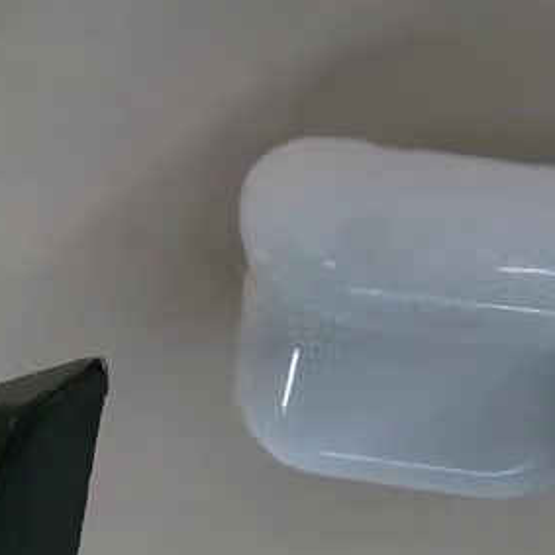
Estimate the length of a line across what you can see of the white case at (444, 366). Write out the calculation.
Physical size ≈ 4.4 cm
Endpoints: (429, 489), (471, 158)
Size in pixels = √((471 - 429)² + (489 - 158)²) = 334 px
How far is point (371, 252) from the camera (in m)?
0.089
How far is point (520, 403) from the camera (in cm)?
9.6
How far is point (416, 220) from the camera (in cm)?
8.7
